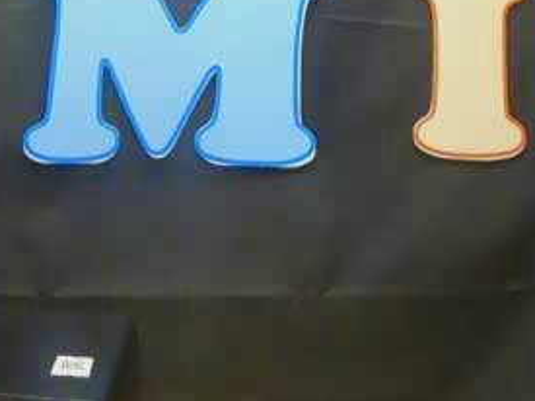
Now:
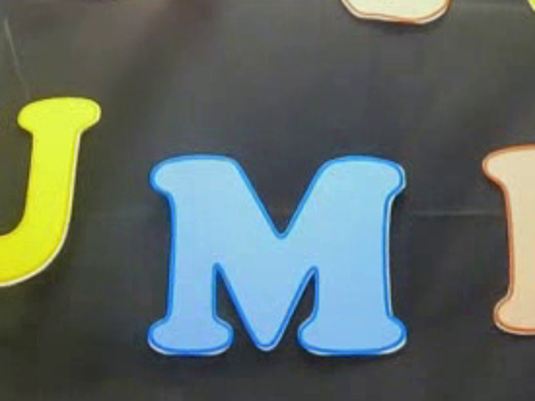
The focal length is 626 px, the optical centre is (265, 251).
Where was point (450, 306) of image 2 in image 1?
[365, 120]
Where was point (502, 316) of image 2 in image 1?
[422, 136]
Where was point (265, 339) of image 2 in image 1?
[157, 145]
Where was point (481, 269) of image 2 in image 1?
[402, 84]
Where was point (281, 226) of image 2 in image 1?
[181, 20]
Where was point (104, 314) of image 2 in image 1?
out of view
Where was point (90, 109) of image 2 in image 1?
out of view
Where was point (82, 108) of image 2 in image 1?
out of view
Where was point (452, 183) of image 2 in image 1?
out of view
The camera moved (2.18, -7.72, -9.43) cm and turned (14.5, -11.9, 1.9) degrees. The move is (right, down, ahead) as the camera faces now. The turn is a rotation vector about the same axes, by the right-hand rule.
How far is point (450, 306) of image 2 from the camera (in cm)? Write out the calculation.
Match in image 1: (365, 120)
Lens distortion: too large to triangulate
Estimated depth: about 78.0 cm
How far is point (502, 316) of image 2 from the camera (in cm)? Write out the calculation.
Match in image 1: (422, 136)
Lens distortion: too large to triangulate
Estimated depth: about 77.0 cm
